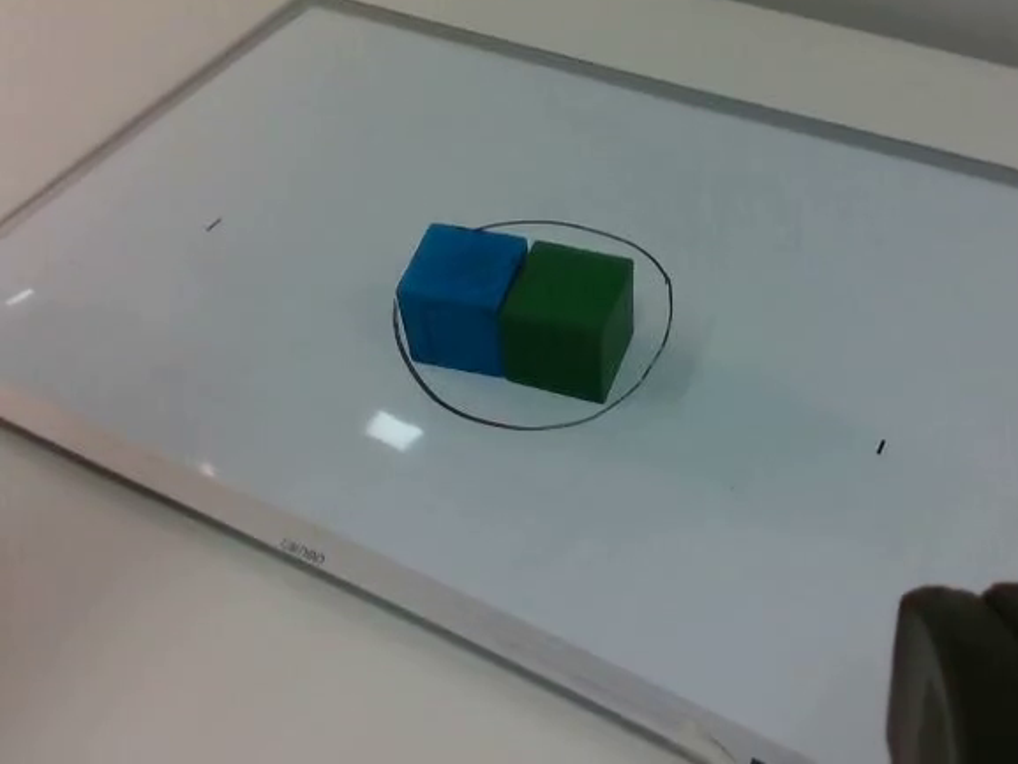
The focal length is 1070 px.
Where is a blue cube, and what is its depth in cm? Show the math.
Pixel: (456, 299)
Opposite edges: (444, 366), (470, 230)
Apparent size = √((470 − 444)² + (366 − 230)²) = 138 px
Real size ≈ 6.5 cm
Depth = focal length × real size ÷ apparent size = 1070 × 6.5 ÷ 138 = 50.4 cm
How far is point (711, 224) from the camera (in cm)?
58.8
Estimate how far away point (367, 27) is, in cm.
74.6
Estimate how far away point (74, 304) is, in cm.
56.8
